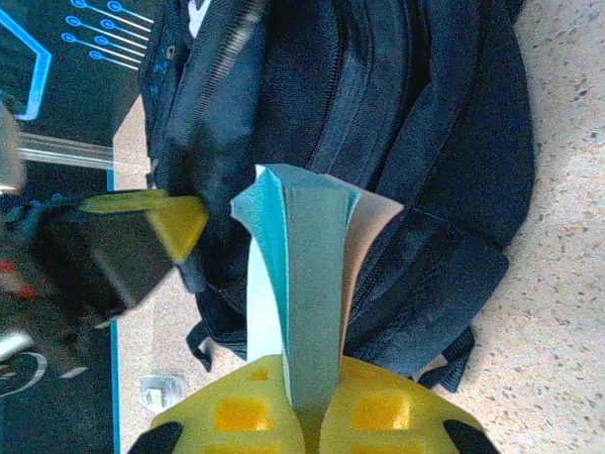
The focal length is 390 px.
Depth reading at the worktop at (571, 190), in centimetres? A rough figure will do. The depth is 17 cm.
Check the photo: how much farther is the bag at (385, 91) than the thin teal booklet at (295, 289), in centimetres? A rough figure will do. Around 11 cm deeper.
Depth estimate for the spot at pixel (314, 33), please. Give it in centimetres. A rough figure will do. About 18 cm.
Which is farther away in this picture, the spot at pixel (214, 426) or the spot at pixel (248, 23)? I'd go with the spot at pixel (248, 23).
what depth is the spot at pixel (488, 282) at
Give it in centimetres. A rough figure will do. It's roughly 18 cm from the lens.
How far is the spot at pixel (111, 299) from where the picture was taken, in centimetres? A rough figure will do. I'd say 21 cm.
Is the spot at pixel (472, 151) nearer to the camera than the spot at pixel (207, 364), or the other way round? The spot at pixel (472, 151) is nearer.
